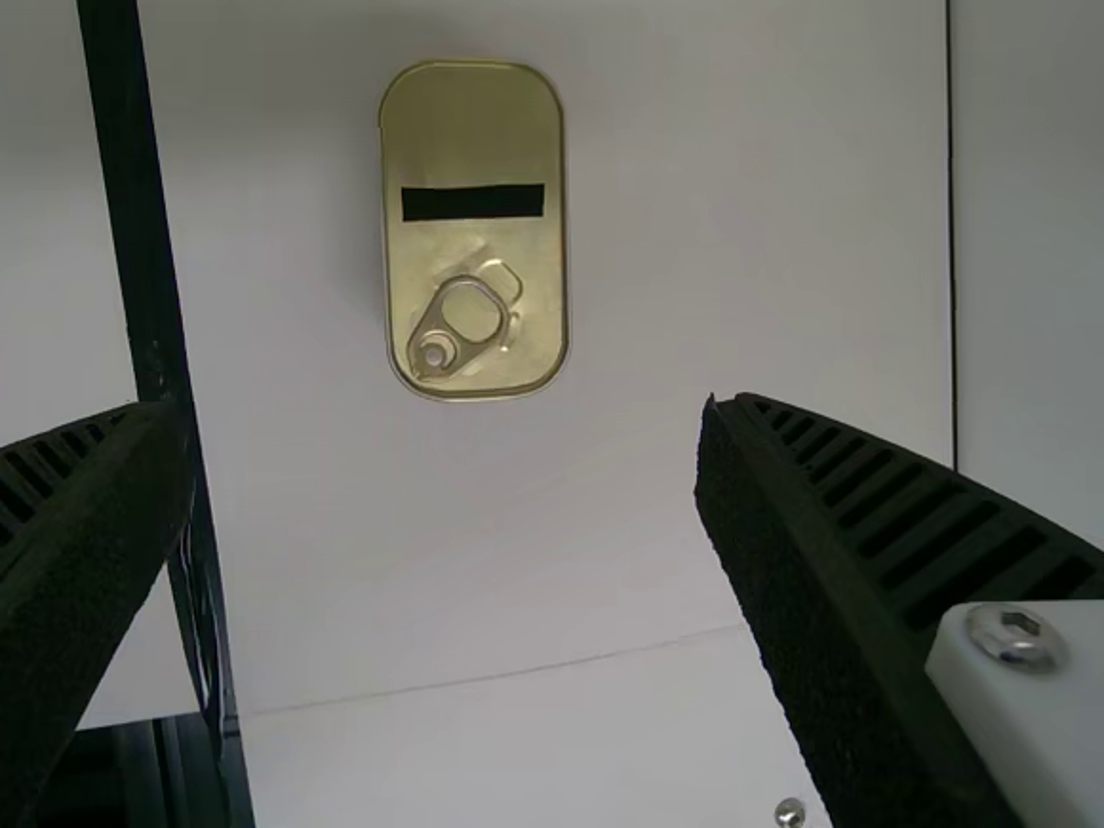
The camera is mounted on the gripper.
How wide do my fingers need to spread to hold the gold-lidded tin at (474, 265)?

5.6 centimeters

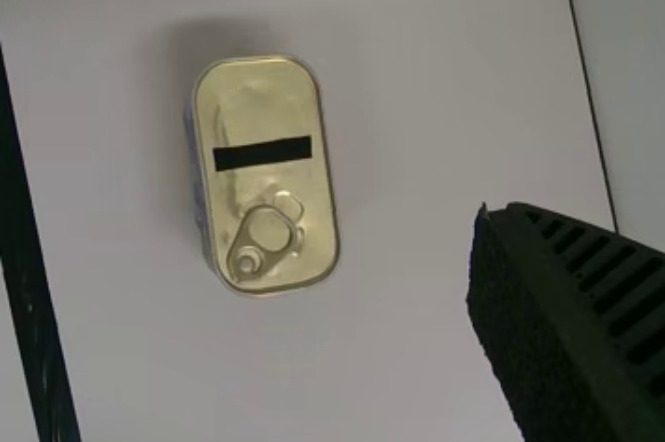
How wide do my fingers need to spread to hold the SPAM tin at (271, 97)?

5.8 centimeters

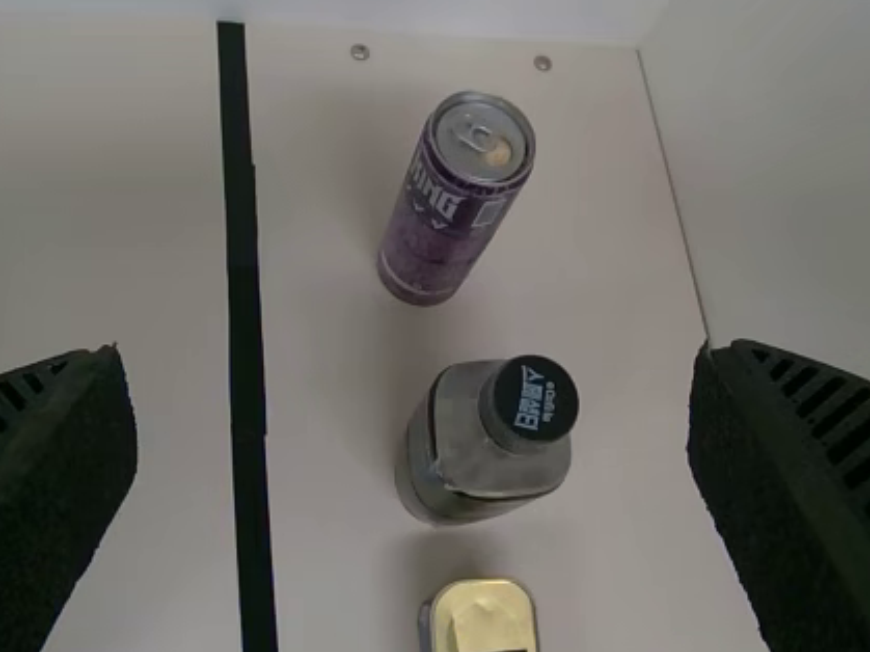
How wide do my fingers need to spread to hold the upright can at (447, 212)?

5.5 centimeters

